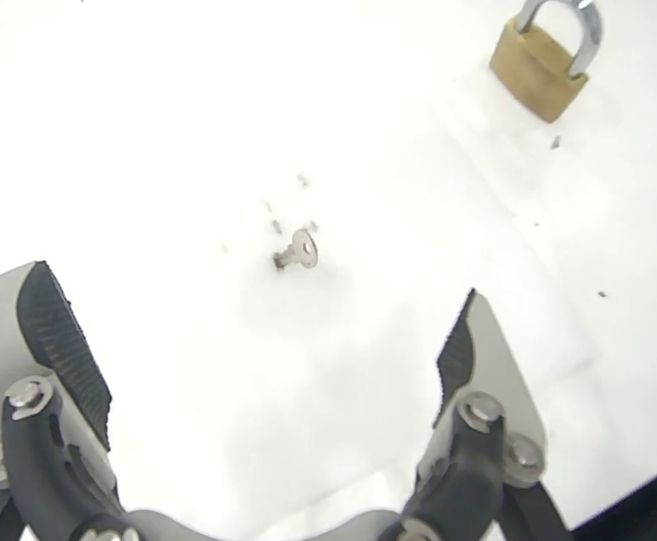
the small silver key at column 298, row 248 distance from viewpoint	21.1 cm
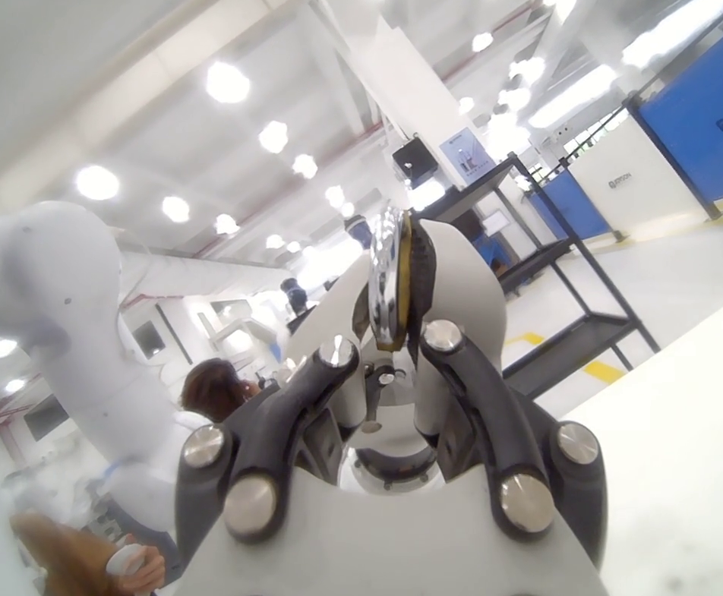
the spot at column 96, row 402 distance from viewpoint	45.2 cm
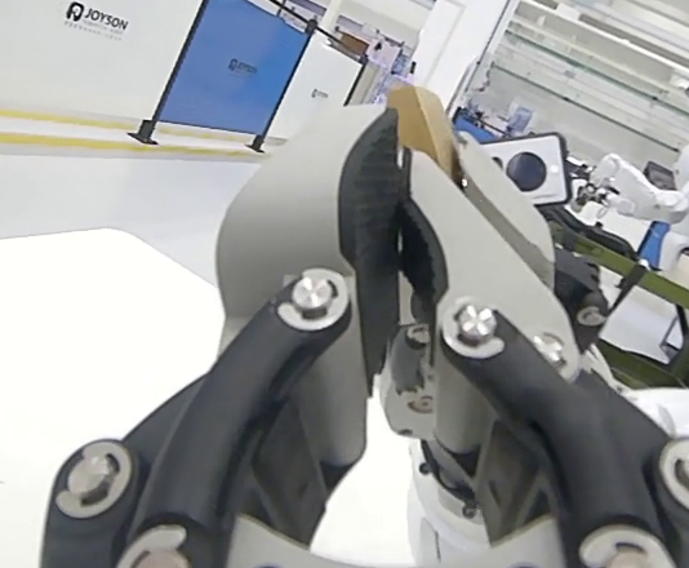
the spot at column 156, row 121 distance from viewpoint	378.6 cm
